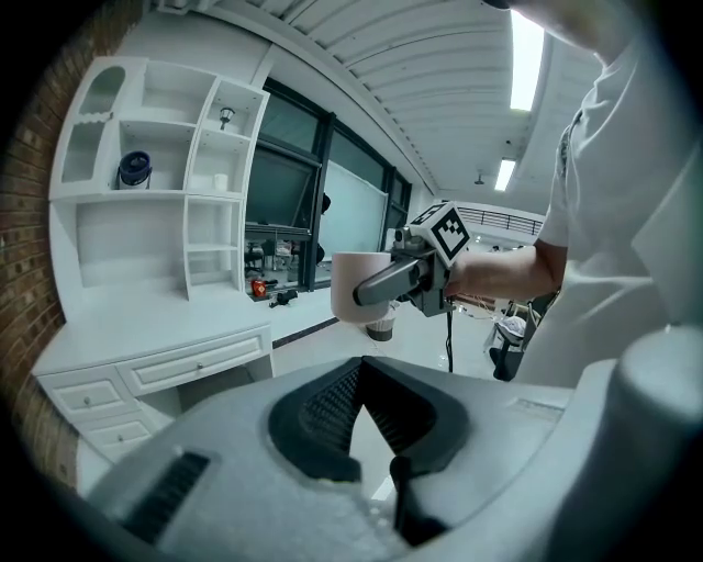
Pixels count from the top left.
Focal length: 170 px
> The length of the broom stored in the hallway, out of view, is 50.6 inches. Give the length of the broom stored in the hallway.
50.6 inches
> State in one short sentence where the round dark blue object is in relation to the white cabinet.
The round dark blue object is on a shelf of the white cabinet.
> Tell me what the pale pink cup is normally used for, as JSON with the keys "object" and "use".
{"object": "pale pink cup", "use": "holding drinks"}
> Estimate the distance between the camera and pixel (400,344). Answer in m. A rough figure will do. Answer in a sentence.
I'd say 1.8 m.
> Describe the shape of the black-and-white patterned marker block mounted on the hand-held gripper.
Roughly a cube
> Camera distance of the cup near (344,281), in m? A rough figure will do. Tell me briefly.
0.2 m or so.
